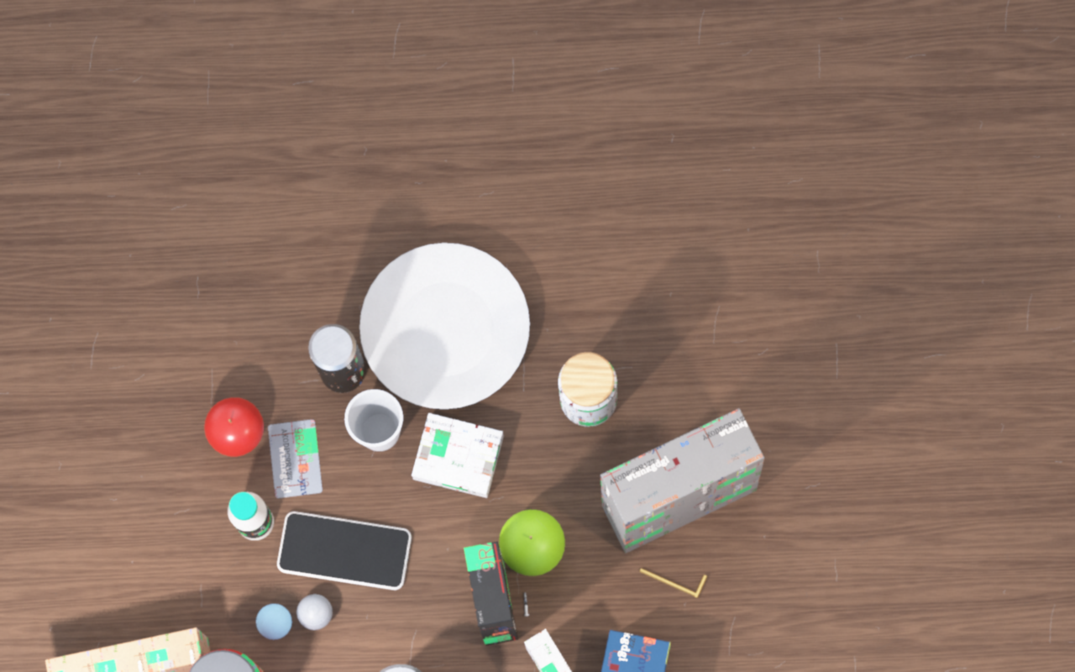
> How much distance lies between the plate located at 444,326 and the box located at 681,480, point to point?
40 cm
> What's the z-distance of point 521,541 from the camera?
338 cm
> i need the depth for the box located at 681,480
324 cm
> How much distance lies between the hex key located at 675,585 and point 806,280, point to point?
39 cm
